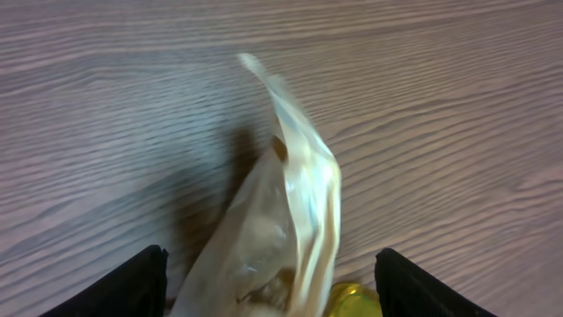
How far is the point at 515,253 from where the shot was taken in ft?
1.053

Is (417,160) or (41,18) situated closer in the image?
(41,18)

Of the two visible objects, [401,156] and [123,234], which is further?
[401,156]

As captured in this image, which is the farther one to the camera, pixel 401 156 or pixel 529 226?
pixel 529 226

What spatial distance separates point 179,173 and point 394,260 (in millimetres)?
182

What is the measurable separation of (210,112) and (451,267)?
11.30 inches

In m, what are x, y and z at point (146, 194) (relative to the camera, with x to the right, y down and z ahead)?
(-0.102, 0.028, 0.218)

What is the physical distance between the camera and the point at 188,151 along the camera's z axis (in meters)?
0.228

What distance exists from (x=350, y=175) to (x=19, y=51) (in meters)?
0.275

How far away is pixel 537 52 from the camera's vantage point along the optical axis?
34.6 cm

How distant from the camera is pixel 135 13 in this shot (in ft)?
0.727

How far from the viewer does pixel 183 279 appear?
0.223 meters

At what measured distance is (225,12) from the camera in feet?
0.792

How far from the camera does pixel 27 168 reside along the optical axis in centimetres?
19.8

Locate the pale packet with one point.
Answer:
(286, 202)

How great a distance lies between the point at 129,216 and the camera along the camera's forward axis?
214 mm

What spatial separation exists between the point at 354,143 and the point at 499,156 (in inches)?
7.34

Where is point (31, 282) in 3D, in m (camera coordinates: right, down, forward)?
(-0.172, 0.086, 0.196)
